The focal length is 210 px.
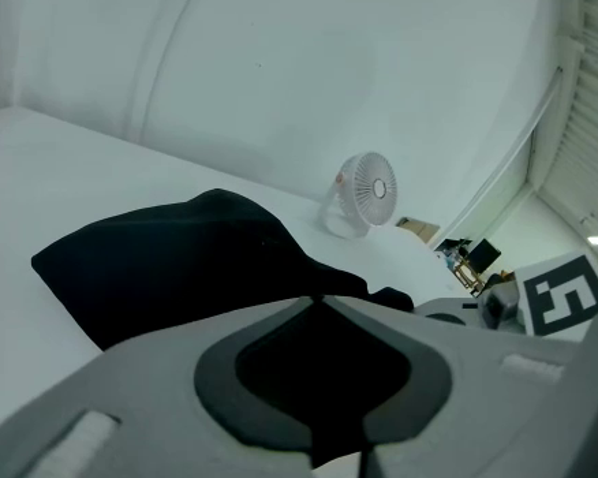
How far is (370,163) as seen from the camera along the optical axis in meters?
0.350

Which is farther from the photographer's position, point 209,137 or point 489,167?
point 489,167

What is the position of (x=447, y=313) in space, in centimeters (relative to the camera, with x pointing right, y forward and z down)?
(13.0, 15.9, 7.3)

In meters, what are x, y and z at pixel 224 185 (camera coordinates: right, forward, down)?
(-0.136, 0.356, -0.094)

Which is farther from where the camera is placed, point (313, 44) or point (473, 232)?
point (473, 232)

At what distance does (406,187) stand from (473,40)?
0.624 meters

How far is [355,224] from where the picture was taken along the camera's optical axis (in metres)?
0.385

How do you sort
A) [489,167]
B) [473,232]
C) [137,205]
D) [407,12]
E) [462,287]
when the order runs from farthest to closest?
[473,232] > [489,167] > [462,287] > [407,12] > [137,205]

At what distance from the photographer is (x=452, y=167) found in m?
0.822

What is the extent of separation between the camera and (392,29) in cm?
29.3

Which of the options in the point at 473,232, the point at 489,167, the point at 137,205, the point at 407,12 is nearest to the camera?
the point at 137,205

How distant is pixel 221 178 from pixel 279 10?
0.338m

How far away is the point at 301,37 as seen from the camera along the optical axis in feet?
0.921

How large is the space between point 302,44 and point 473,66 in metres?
0.670

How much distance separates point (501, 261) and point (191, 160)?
4.676 m

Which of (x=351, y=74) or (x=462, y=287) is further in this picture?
(x=462, y=287)

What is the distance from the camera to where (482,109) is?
23.61 inches

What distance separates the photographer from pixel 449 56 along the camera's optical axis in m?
0.373

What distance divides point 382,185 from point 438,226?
48.16 inches

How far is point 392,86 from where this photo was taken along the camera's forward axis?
1.361 feet

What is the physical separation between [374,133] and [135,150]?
57.7 centimetres

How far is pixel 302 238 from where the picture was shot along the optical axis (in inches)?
14.24

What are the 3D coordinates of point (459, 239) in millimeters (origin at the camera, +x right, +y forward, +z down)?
(2524, 2747, 112)
